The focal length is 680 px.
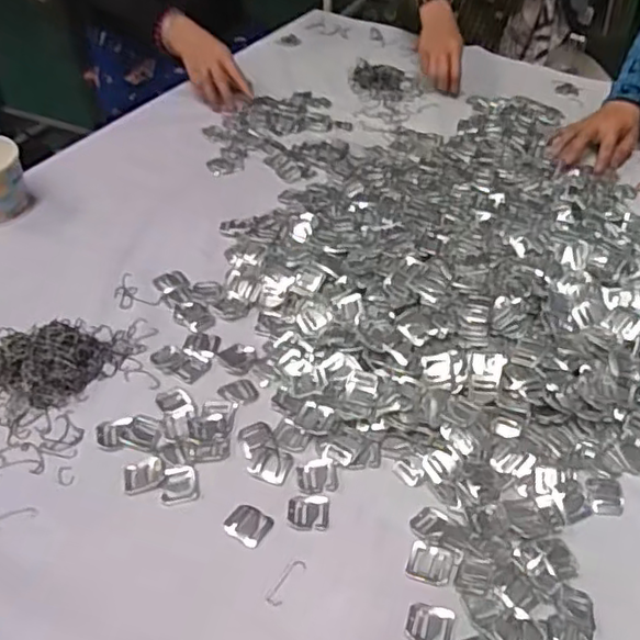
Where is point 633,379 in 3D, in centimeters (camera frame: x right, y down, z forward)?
(30.0, 5.6, 62.5)

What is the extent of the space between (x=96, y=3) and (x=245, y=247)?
761mm

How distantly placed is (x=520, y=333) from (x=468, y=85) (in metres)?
0.682

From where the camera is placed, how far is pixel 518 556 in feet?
1.721

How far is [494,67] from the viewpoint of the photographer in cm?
124.0

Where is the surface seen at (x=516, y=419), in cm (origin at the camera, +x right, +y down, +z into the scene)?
(18.5, 9.4, 62.1)

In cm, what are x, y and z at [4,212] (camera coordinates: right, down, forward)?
(-37.5, -12.6, 86.2)

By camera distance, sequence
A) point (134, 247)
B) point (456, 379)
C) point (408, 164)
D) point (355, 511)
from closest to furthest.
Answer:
1. point (355, 511)
2. point (456, 379)
3. point (134, 247)
4. point (408, 164)

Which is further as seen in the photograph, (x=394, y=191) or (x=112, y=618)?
(x=394, y=191)

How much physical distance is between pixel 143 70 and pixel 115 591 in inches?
43.82

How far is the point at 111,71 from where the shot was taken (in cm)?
139.8

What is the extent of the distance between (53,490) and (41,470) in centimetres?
2.5

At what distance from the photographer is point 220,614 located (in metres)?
0.506

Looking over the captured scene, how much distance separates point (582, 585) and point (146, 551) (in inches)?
13.77

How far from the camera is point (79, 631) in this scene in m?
0.501

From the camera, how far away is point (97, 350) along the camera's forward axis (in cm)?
69.1

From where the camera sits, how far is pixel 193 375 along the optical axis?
26.93 inches

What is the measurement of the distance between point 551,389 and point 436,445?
0.119 meters

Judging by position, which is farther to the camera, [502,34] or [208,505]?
[502,34]

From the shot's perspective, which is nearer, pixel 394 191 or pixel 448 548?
pixel 448 548

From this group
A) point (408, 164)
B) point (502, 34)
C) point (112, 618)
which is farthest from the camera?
point (502, 34)

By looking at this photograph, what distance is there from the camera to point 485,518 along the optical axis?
1.809 feet

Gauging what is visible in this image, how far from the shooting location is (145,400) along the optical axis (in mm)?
657
